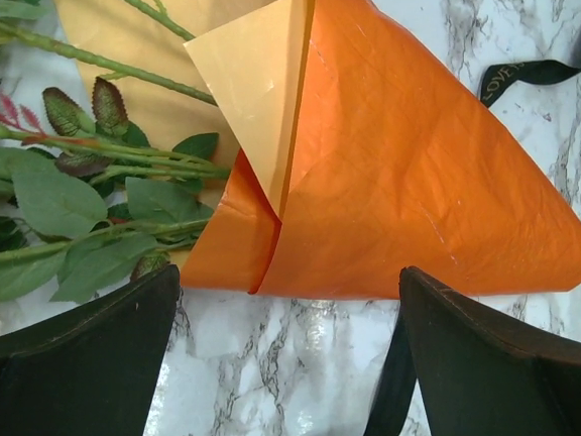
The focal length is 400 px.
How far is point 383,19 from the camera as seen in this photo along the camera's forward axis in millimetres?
187

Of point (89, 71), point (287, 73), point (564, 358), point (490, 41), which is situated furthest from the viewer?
point (490, 41)

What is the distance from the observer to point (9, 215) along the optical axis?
193 millimetres

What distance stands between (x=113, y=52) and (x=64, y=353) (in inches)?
7.87

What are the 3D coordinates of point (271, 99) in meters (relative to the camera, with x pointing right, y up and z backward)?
(-0.008, 0.051, -0.170)

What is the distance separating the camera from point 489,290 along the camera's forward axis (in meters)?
0.264

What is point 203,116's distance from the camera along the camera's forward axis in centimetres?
24.3

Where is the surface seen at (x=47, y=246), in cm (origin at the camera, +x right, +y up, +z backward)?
(-11.4, -1.4, -18.9)

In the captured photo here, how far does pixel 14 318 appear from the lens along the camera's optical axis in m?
0.217

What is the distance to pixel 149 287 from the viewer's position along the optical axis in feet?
0.409

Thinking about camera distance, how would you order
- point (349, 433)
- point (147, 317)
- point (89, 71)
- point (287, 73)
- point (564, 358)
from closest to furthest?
point (564, 358), point (147, 317), point (287, 73), point (89, 71), point (349, 433)

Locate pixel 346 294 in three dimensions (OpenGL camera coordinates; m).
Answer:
(0.032, -0.043, -0.222)

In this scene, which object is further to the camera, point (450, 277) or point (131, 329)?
point (450, 277)

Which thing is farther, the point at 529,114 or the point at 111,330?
the point at 529,114

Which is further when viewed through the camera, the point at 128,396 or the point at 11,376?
the point at 128,396

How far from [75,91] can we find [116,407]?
18.9 centimetres

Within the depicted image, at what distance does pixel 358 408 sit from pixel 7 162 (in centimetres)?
25.0

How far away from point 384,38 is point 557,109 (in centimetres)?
22.1

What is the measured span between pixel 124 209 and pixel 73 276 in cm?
4.2

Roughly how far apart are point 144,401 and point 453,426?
89 mm

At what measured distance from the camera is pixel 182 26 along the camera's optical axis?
241 millimetres

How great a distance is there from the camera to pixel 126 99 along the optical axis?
0.232m

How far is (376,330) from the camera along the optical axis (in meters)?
0.272
